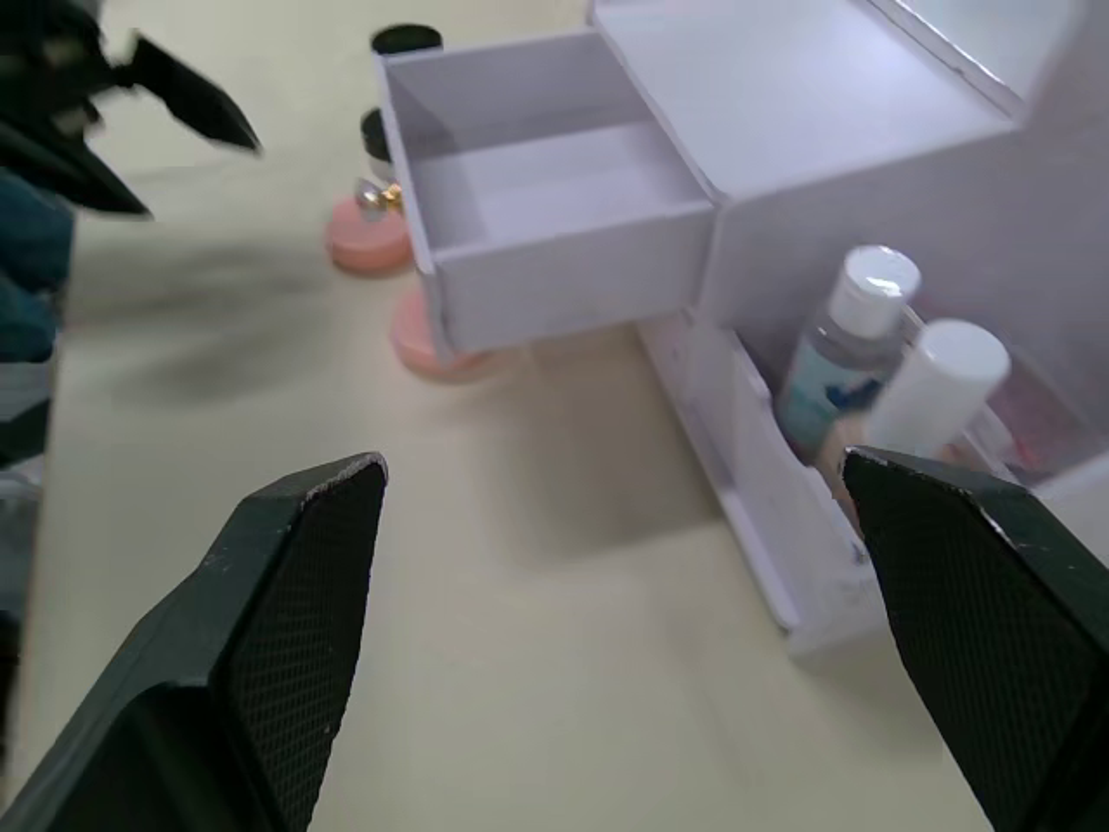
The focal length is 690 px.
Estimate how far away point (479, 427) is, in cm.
31.9
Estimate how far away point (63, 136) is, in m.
0.299
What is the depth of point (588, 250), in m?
0.229
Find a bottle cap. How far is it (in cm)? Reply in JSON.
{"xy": [879, 278], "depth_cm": 21.1}
